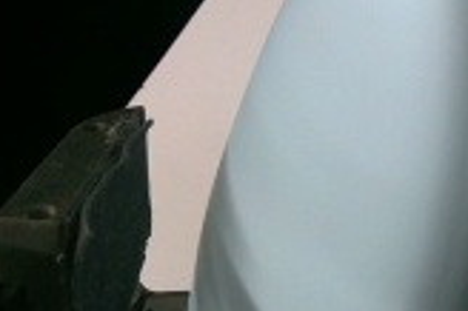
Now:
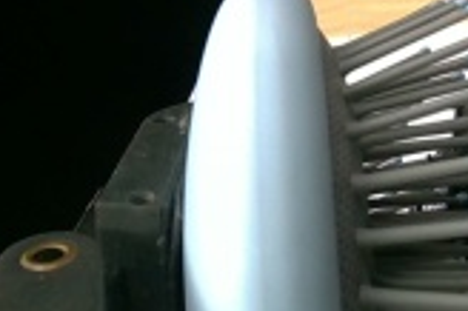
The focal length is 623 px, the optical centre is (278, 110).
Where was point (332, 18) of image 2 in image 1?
out of view
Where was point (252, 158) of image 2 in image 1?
moved
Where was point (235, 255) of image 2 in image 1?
moved
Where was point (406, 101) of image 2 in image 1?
moved
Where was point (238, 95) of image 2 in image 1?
moved
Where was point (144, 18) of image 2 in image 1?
out of view
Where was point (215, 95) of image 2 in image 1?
moved
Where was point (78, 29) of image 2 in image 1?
out of view
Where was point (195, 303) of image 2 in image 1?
on the gripper
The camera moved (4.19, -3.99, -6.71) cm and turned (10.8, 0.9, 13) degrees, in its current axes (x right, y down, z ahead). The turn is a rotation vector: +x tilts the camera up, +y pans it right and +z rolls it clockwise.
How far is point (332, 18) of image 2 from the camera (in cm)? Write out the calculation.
Match in image 1: out of view, so can't triangulate
Depth ~ 59.1 cm
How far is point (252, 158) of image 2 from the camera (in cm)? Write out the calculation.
Match in image 1: it moved, so can't triangulate
Depth ~ 6.9 cm
